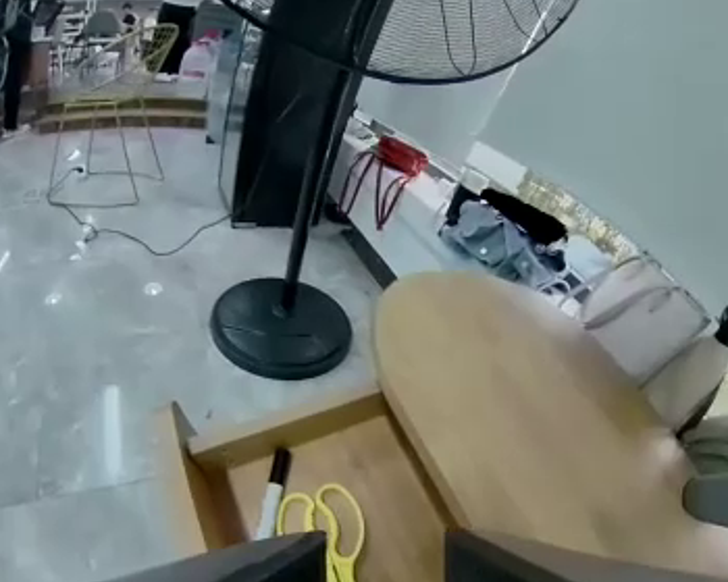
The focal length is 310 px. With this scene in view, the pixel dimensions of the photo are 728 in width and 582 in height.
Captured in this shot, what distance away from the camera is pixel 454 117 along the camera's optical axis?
47.79 inches

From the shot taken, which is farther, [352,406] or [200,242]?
[200,242]

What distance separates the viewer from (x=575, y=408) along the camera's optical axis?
1.045 ft

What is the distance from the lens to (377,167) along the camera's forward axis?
1.29 m

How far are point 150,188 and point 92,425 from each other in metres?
1.34

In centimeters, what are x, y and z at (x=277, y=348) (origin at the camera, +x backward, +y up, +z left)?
(-80.5, -14.4, 22.8)

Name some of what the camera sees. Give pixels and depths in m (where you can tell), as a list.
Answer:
- open drawer [200, 477]
- black marker [273, 481]: 0.265 m

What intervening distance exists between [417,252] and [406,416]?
89.0 centimetres

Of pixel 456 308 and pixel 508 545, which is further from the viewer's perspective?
pixel 456 308

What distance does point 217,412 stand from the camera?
2.113 feet

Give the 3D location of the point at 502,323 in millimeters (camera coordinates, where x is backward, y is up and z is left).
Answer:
(-419, -39, -194)

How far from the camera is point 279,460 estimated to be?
0.922 feet

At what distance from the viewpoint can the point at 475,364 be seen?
32.1 centimetres

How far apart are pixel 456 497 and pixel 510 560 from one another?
0.531 ft

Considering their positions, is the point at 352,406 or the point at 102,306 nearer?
the point at 352,406

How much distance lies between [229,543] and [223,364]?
59.9cm

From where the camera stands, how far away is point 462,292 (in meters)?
0.45

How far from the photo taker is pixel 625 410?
1.176ft
